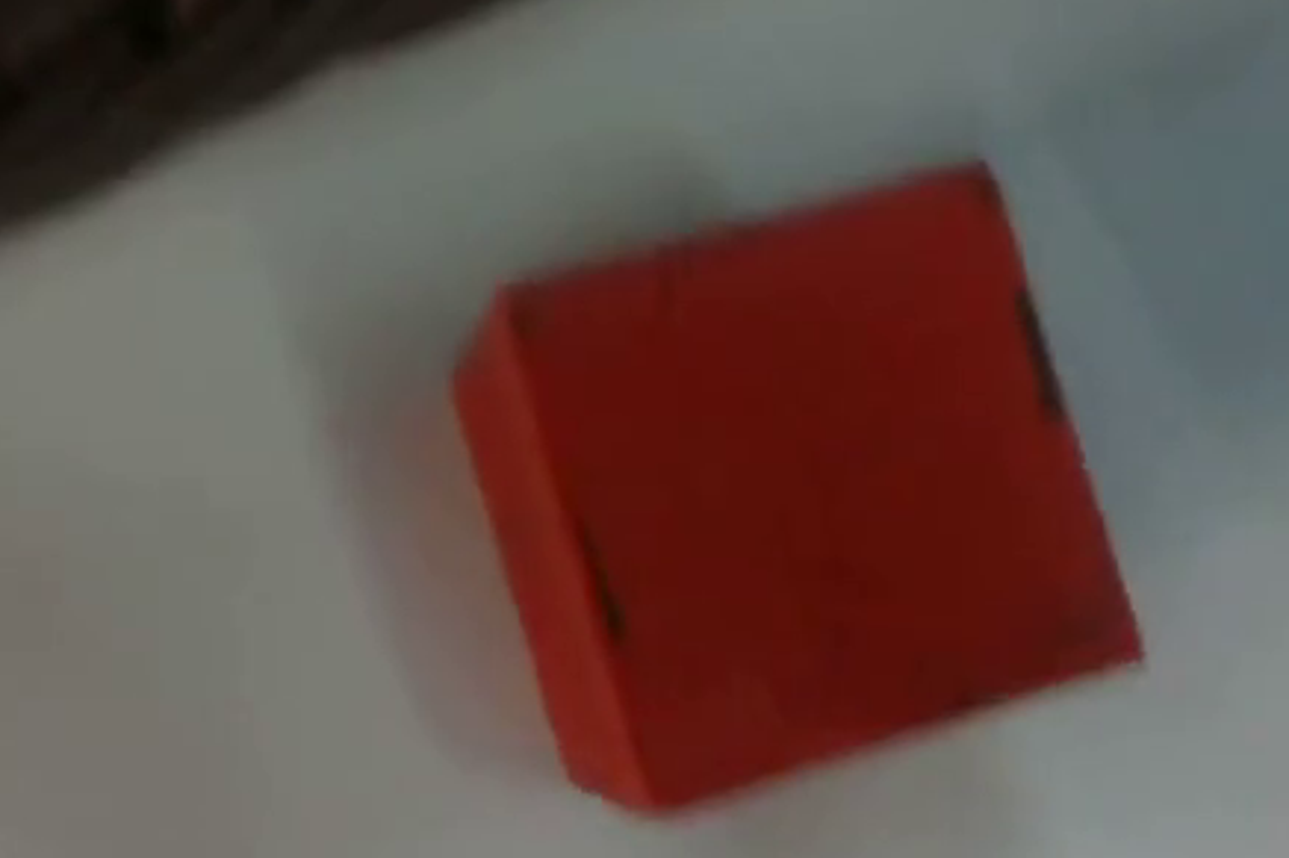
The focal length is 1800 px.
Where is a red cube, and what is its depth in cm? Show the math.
Position in the image: (791, 482)
Opposite edges: (704, 233), (866, 748)
Apparent size = √((866 − 704)² + (748 − 233)²) = 540 px
Real size ≈ 4.9 cm
Depth = focal length × real size / apparent size = 1800 × 4.9 / 540 = 16.3 cm
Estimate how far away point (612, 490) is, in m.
0.162
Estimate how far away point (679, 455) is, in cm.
16.3
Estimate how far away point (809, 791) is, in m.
0.212
